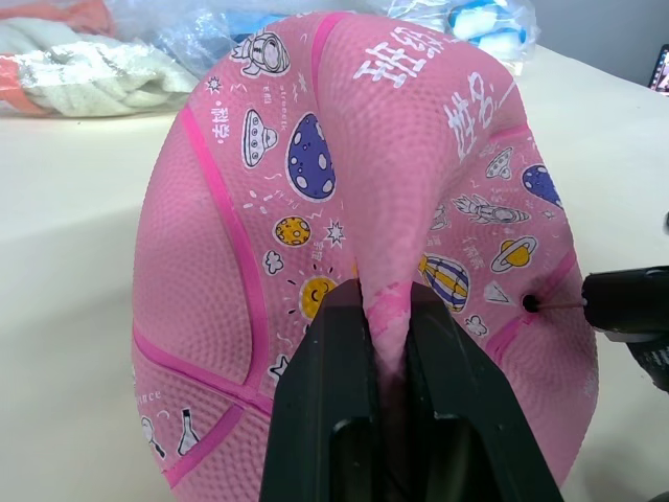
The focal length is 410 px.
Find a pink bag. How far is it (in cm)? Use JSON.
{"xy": [429, 188], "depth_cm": 7.9}
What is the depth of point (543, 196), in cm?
14.7
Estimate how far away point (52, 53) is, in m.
0.33
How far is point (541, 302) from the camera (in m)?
0.13
